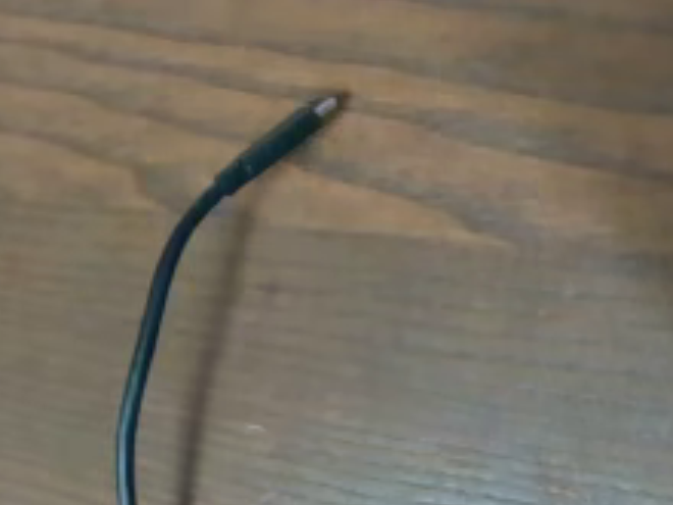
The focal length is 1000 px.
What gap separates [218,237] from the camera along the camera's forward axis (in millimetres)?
265

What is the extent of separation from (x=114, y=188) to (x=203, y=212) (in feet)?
0.109

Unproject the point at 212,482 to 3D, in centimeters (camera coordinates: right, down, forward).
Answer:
(-3.2, 6.0, 25.3)

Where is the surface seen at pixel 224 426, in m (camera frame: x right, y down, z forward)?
(-0.029, 0.045, 0.255)

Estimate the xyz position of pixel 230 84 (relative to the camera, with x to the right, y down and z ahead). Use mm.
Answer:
(-28, -44, 271)

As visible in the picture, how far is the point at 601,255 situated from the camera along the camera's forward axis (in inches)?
8.82

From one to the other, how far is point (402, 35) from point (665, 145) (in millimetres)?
71

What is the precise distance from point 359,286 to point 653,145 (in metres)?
0.076

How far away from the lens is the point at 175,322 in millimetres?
266

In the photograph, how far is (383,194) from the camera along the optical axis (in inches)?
9.76

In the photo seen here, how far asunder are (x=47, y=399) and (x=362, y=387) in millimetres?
96

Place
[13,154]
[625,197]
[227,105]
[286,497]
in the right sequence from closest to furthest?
1. [625,197]
2. [286,497]
3. [227,105]
4. [13,154]

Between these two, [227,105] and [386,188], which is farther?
[227,105]

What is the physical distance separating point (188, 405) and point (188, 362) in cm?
1.1

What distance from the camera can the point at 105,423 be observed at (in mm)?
270

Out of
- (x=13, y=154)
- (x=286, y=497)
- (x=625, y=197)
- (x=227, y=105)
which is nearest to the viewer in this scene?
(x=625, y=197)

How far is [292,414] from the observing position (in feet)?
0.812

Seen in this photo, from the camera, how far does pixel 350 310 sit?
0.246 metres

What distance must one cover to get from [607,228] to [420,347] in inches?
2.01

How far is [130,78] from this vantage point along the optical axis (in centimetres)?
28.5

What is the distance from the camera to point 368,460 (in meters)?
0.238

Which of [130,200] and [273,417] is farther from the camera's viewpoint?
[130,200]

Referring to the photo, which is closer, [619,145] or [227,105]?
[619,145]
